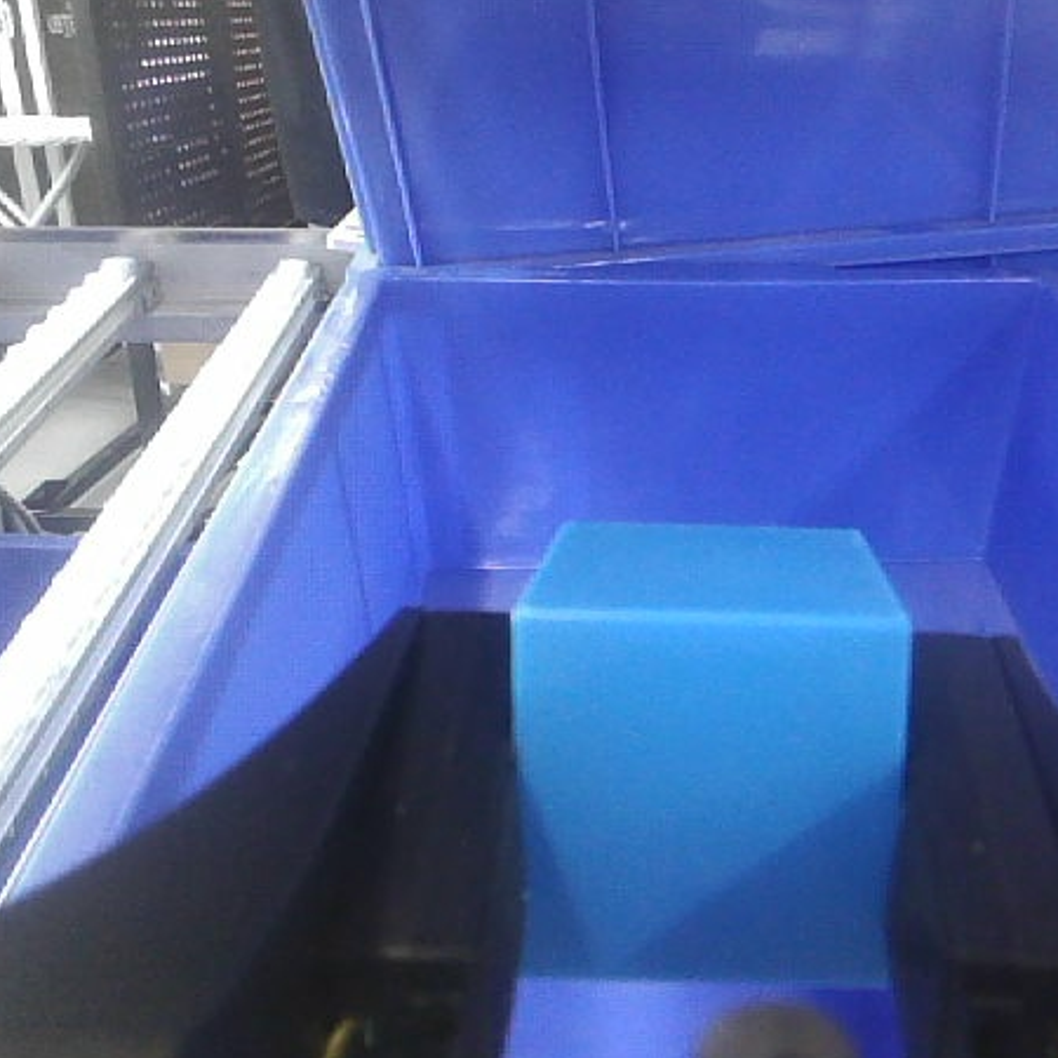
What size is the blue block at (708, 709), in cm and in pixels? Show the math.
Physical size ≈ 4.2 cm
Edge pixels: (701, 977), (714, 528)
Size in pixels = √((714 − 701)² + (977 − 528)²) = 449 px
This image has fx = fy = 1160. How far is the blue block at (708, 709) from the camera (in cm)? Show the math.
Depth = focal length × physical size / size in pixels = 1160 × 4.2 / 449 = 10.9 cm
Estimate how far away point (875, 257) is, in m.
0.575
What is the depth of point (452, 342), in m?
0.559
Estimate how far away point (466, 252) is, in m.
0.577
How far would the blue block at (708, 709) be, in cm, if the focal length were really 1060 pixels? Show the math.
Depth = focal length × physical size / size in pixels = 1060 × 4.2 / 449 = 9.9 cm
